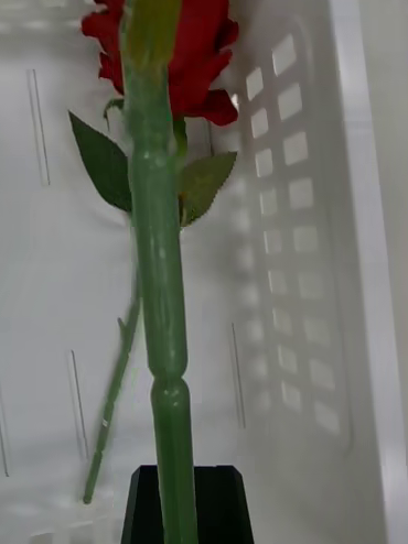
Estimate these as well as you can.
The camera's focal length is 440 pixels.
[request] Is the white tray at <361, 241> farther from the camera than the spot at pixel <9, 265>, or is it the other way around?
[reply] My answer is the spot at pixel <9, 265>.
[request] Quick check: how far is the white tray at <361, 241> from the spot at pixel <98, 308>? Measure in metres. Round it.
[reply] Straight line: 0.16 metres.
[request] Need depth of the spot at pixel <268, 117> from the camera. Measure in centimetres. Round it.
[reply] Roughly 26 centimetres.
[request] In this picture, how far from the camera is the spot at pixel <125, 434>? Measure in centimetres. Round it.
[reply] The spot at pixel <125, 434> sits about 28 centimetres away.
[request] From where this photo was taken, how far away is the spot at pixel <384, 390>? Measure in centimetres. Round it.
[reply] The depth is 21 centimetres.
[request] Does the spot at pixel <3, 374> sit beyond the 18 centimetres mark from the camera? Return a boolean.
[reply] True
